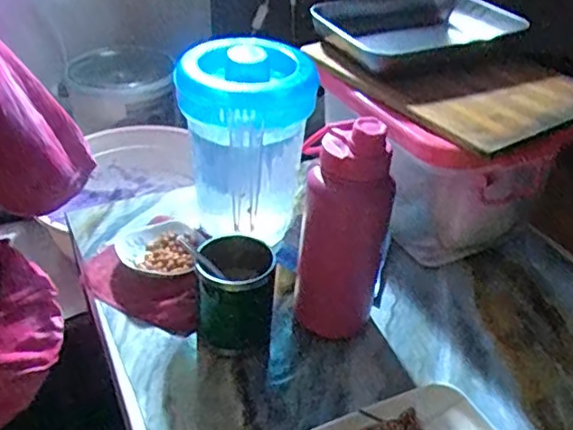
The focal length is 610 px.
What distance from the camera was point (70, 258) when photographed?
984 millimetres

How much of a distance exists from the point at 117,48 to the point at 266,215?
2.527 feet

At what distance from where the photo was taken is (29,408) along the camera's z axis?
60.3 centimetres

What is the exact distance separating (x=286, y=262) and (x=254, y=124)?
20.1cm

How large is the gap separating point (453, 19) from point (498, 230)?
351 millimetres

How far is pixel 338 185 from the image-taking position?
595 millimetres

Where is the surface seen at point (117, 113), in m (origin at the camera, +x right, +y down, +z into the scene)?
(-0.347, -0.210, 1.248)

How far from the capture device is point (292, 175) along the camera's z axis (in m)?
0.798

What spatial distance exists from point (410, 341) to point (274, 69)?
14.32 inches

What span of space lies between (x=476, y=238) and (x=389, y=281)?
140 millimetres

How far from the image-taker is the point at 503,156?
2.181 ft

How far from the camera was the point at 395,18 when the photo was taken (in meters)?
0.912

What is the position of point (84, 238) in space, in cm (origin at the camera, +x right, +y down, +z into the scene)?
(-27.6, 3.1, 82.6)

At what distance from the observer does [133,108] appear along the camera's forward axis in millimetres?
1261

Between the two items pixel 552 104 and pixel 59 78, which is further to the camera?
pixel 59 78

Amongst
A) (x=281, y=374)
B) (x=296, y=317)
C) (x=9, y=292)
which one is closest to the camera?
(x=9, y=292)

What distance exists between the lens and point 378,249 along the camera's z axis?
0.658 meters

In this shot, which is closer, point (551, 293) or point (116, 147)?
point (551, 293)

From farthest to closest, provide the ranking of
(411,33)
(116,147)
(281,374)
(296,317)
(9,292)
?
(116,147), (411,33), (296,317), (281,374), (9,292)

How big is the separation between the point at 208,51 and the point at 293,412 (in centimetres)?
43.7

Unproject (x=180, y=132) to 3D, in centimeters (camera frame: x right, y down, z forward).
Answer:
(-21.5, -16.8, 122.9)

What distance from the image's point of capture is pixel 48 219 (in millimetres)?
937

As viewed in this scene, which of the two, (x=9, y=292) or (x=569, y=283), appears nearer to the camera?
(x=9, y=292)
